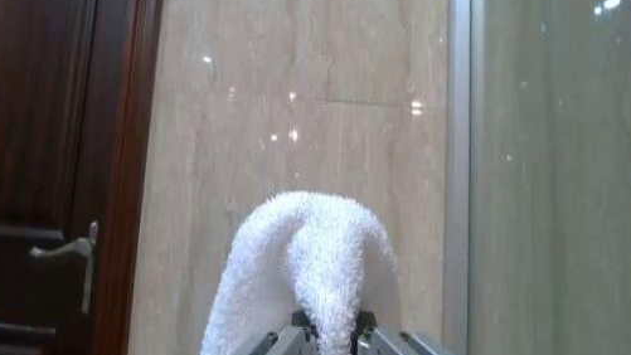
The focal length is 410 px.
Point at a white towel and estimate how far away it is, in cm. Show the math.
Location: (311, 252)
Edge pixels: (221, 281), (396, 280)
Apparent span = sqrt((396 - 221)**2 + (281 - 280)**2) = 175 px
Physical span ~ 9.4 cm
Depth = focal length * physical span / apparent span = 410 * 9.4 / 175 = 22.0 cm
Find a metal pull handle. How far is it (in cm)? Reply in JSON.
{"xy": [82, 246], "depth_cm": 75.4}
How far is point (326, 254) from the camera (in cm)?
19.6
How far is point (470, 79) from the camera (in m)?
0.686
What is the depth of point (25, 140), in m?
0.802
